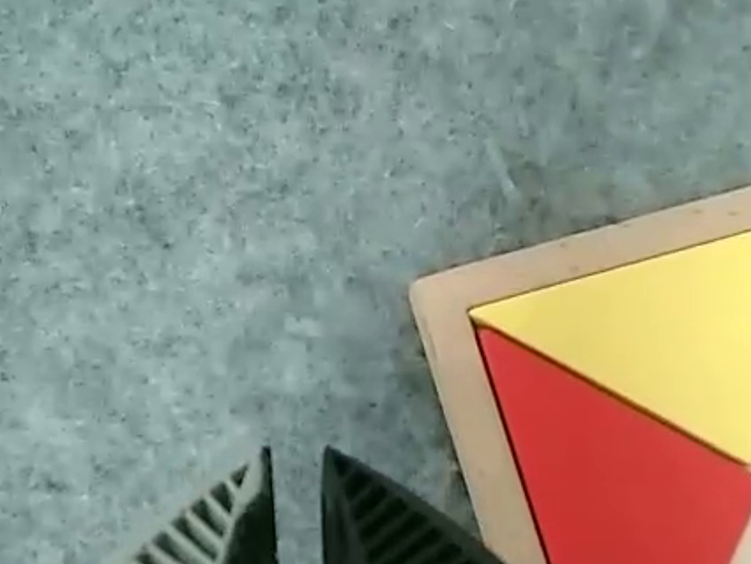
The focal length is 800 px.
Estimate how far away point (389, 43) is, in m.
0.193
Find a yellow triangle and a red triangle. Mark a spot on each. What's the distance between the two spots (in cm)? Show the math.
Yellow triangle: at (698, 335), depth: about 17.6 cm
Red triangle: at (638, 508), depth: about 16.8 cm
Difference across the image: about 4.0 cm
Depth difference = 17.6 - 16.8 = 0.8 cm
Straight-line distance = sqrt(difference across the image^2 + depth difference^2) = sqrt(4.0^2 + 0.8^2) = 4.1 cm
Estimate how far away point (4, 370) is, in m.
0.177
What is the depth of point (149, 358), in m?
0.178
